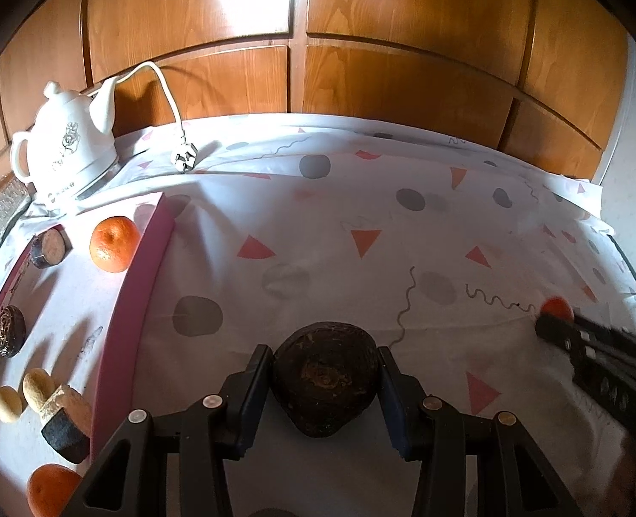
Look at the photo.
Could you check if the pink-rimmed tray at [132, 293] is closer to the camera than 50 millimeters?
no
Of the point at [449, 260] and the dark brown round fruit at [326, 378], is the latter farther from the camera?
no
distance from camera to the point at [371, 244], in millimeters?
approximately 192 millimeters
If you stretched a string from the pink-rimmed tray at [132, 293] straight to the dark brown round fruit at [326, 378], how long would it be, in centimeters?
approximately 11.0 centimeters
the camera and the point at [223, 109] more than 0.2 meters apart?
yes
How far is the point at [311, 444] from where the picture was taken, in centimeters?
approximately 9.0 centimeters
